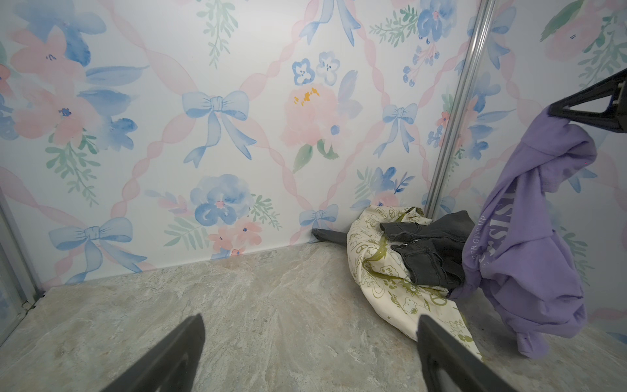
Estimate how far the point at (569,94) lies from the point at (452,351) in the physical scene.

About 83.5 cm

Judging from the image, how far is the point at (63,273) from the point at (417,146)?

About 105.3 cm

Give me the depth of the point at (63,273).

About 49.2 cm

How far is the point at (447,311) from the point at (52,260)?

About 83.5 cm

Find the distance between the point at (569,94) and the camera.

About 55.5 cm

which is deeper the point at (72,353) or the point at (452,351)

The point at (72,353)

